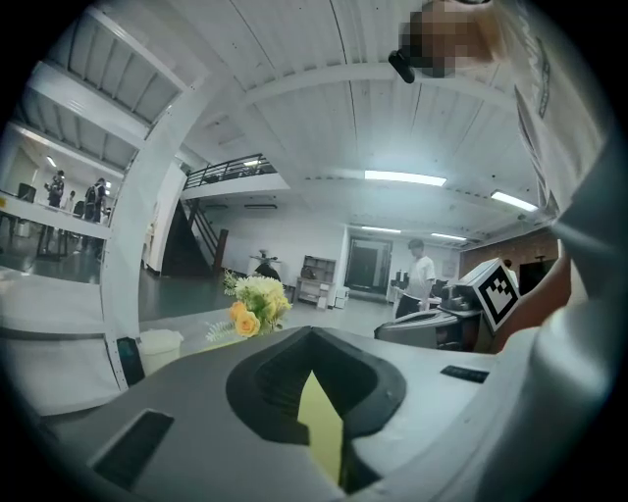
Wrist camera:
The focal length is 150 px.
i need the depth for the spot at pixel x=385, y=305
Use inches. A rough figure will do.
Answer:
196in
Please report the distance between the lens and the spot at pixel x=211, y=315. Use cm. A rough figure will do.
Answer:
153cm
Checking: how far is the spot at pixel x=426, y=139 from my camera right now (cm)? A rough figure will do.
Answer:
142cm
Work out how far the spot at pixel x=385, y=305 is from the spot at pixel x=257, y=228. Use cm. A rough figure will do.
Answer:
529cm
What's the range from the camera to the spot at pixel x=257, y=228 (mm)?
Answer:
4727mm
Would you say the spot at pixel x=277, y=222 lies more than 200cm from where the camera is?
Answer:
yep
